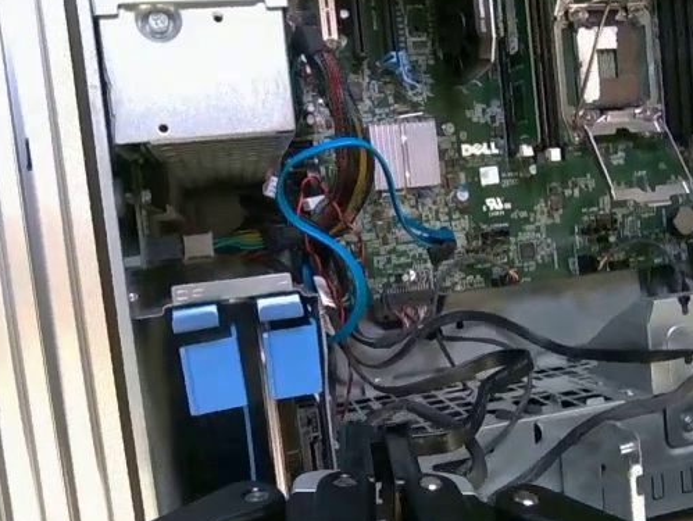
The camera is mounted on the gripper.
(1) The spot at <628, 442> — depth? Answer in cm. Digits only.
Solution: 23.8
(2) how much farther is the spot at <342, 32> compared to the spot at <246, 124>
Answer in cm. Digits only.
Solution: 15.1
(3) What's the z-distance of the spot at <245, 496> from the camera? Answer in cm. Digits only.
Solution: 10.2
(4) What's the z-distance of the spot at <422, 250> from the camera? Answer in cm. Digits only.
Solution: 35.9
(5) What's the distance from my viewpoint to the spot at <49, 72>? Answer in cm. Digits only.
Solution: 33.1
